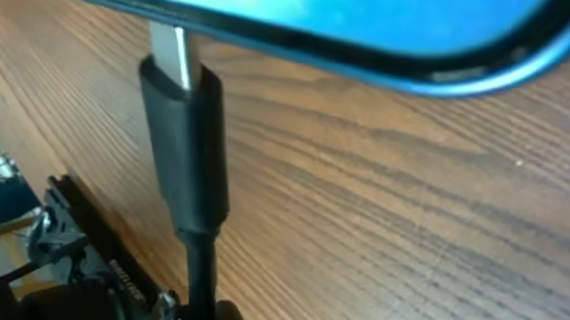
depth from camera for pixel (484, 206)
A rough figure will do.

Approximately 22 centimetres.

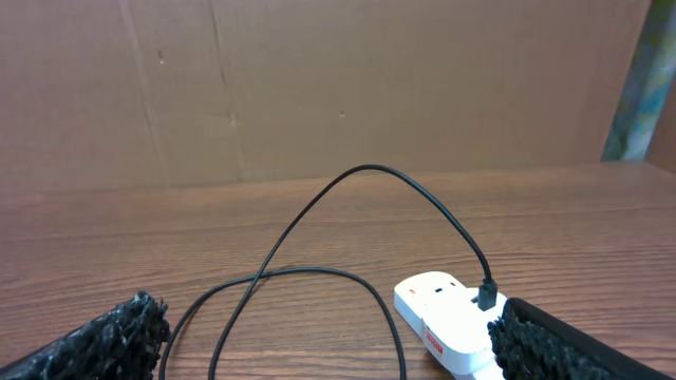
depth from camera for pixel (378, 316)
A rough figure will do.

Approximately 33 centimetres.

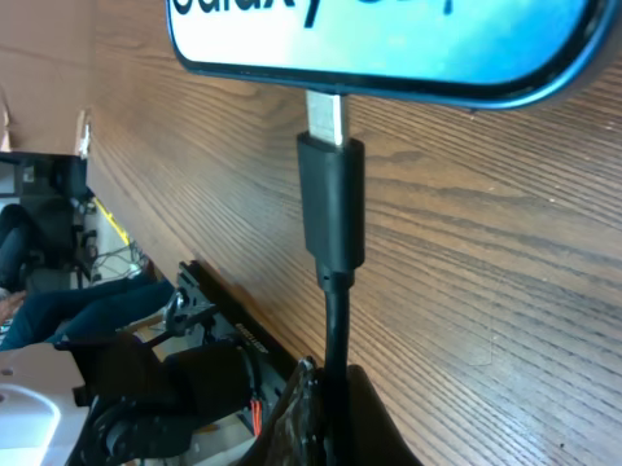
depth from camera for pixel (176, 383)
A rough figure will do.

Approximately 32 centimetres.

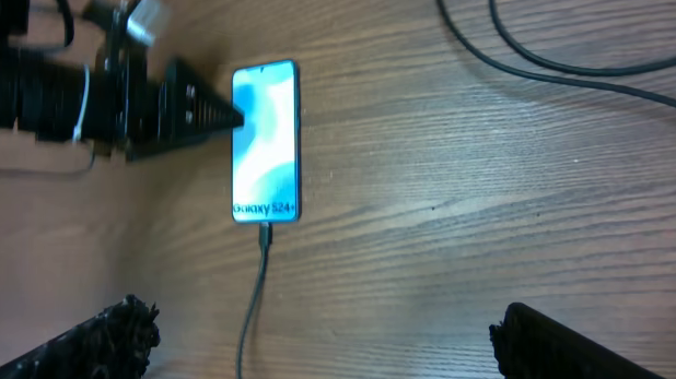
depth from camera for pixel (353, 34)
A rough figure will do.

Approximately 33 centimetres.

